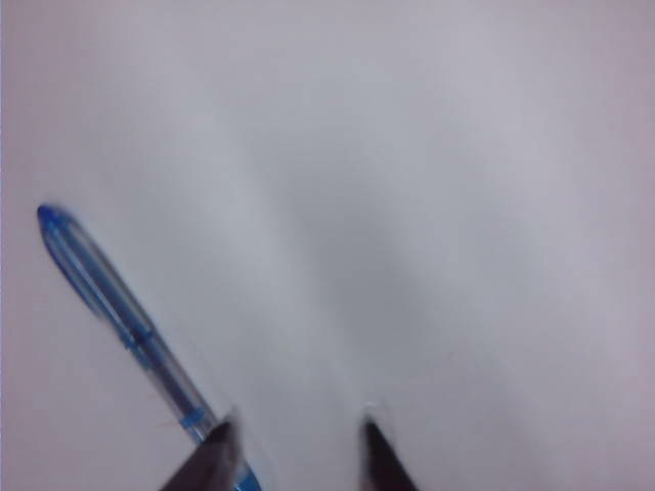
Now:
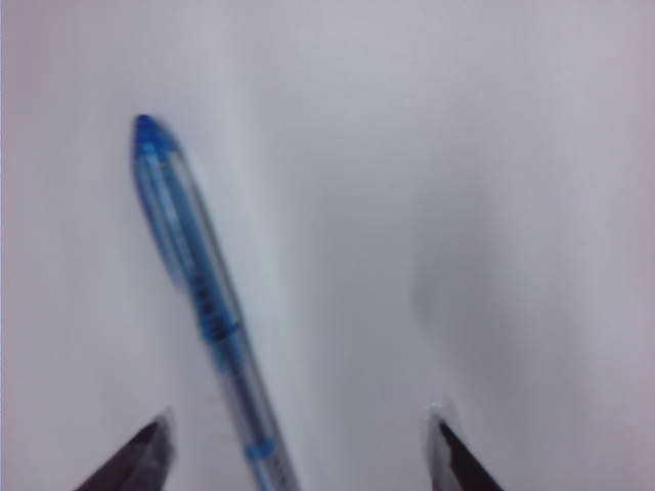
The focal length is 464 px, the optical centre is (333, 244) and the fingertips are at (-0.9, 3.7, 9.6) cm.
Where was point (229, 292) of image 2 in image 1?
[138, 309]
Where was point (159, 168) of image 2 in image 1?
[62, 238]
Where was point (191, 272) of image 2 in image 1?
[104, 302]
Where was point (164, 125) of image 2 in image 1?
[62, 209]
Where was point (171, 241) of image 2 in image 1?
[84, 285]
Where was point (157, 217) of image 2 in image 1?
[69, 271]
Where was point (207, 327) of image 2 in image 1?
[127, 339]
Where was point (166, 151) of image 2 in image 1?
[65, 225]
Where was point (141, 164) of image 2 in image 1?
[49, 237]
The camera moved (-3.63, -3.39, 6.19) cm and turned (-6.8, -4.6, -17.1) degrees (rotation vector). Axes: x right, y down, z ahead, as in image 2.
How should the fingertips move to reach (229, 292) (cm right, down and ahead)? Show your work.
Same point in image 1: (138, 309)
Lens distortion: small
Without the rotation = (138, 309) rotated by (6.8, 4.6, 17.1) degrees = (178, 201)
Parallax in y = 201 - 292 = -91 px
Pixels from centre = 201 - 244 = -43 px
Depth = (focal length × move down - pixels from centre × move ahead) / parallax = (464 × (-3.39) - (-43) × 6.19) / (-91) = (-1572.96 - (-266.17)) / (-91) = -1306.79 / (-91) = 14.4 cm
Right of the camera = (x - centre x) × depth / focal length = (229 - 333) × 14.4 / 464 = -3.2 cm
Down from the camera = (y - centre y) × depth / focal length = (292 - 244) × 14.4 / 464 = 1.5 cm
Offset = (right, down, depth) - fingertips = (-3.2, 1.5, 14.4) - (-0.9, 3.7, 9.6) = (-2.3, -2.2, 4.8) cm
Would the fingertips close on that exact spot? no
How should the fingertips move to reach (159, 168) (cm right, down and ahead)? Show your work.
Same point in image 1: (62, 238)
Lens distortion: small
Without the rotation = (62, 238) rotated by (6.8, 4.6, 17.1) degrees = (126, 112)
Parallax in y = 112 - 168 = -56 px
Pixels from centre = 112 - 244 = -132 px
Depth = (focal length × move down - pixels from centre × move ahead) / parallax = (464 × (-3.39) - (-132) × 6.19) / (-56) = (-1572.96 - (-817.08)) / (-56) = -755.88 / (-56) = 13.5 cm
Right of the camera = (x - centre x) × depth / focal length = (159 - 333) × 13.5 / 464 = -5.1 cm
Down from the camera = (y - centre y) × depth / focal length = (168 - 244) × 13.5 / 464 = -2.2 cm
Offset = (right, down, depth) - fingertips = (-5.1, -2.2, 13.5) - (-0.9, 3.7, 9.6) = (-4.2, -5.9, 3.9) cm
Would the fingertips close on that exact spot? no
